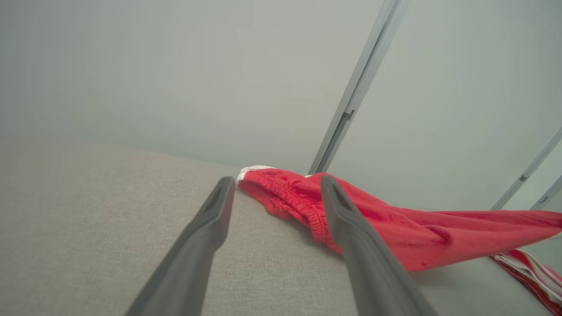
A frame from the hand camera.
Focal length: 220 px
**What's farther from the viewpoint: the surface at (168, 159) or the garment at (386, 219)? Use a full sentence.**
Of the surface at (168, 159) and the garment at (386, 219), the one sitting further away is the surface at (168, 159).

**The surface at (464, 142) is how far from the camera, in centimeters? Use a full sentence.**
Seen from the camera, the surface at (464, 142) lies at a depth of 81.4 centimeters.

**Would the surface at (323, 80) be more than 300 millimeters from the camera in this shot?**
Yes.

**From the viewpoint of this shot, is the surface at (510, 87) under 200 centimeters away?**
Yes.

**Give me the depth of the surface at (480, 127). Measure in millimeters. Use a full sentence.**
Seen from the camera, the surface at (480, 127) lies at a depth of 791 millimeters.

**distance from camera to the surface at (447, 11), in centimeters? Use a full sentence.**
The surface at (447, 11) is at a depth of 59.1 centimeters.

